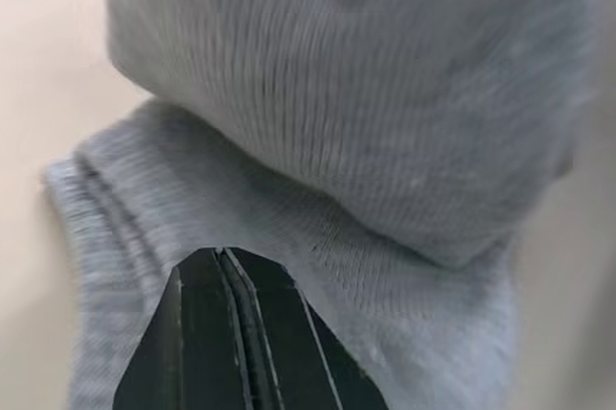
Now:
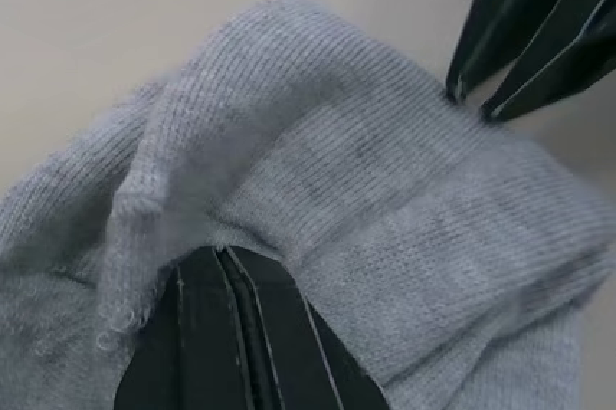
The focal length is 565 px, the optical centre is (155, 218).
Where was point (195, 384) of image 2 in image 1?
on the gripper
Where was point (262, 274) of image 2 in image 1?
on the gripper
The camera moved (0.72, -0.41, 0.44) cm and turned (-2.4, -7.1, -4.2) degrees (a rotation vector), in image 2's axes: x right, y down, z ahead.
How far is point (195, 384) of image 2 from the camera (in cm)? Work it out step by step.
Match in image 1: it moves with the camera, so can't triangulate
Estimated depth ≈ 6.1 cm
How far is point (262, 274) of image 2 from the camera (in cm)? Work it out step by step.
Match in image 1: it moves with the camera, so can't triangulate
Estimated depth ≈ 7.4 cm
